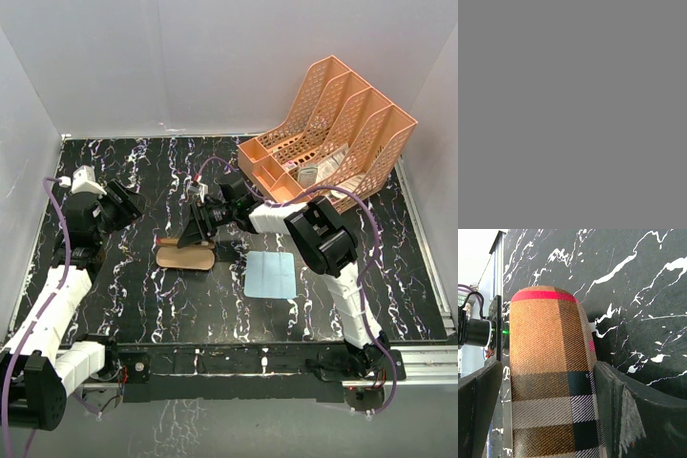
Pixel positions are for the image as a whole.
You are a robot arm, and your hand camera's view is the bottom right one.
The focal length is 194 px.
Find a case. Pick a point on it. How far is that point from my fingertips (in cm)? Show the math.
Where the fingertips would meet: pixel (547, 363), depth ≈ 14.9 cm
Case: pixel (548, 346), depth ≈ 13.5 cm
Forward = object depth − fingertip depth = 13.5 − 14.9 = -1.4 cm
Right of the fingertips ≈ 0.2 cm
Down from the fingertips ≈ -1.4 cm
Distance = √(forward² + right² + down²) = √((-1.4)² + 0.2² + (-1.4)²) = 2.0 cm
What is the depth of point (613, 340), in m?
0.17
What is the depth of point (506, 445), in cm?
32.5
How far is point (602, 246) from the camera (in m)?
0.20
